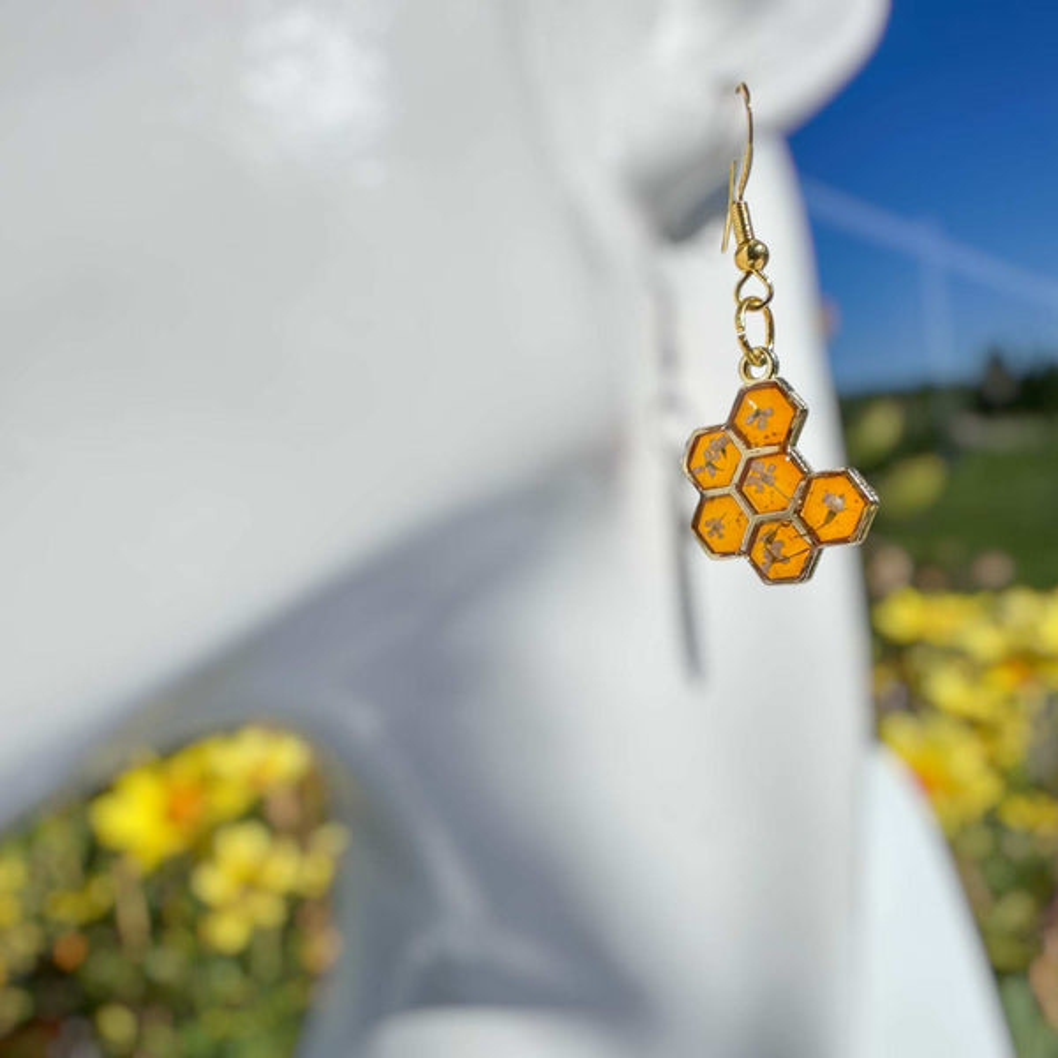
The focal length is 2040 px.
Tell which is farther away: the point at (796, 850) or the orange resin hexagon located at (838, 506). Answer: point at (796, 850)
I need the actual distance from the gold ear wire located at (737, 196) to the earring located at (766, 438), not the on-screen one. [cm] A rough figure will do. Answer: 3
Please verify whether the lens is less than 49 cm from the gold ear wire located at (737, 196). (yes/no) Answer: Yes.
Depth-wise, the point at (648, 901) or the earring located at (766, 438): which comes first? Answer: earring located at (766, 438)
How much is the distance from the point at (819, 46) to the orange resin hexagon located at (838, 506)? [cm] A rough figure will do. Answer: 11
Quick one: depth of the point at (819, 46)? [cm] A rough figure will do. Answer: 29
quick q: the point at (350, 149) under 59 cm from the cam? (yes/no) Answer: Yes.
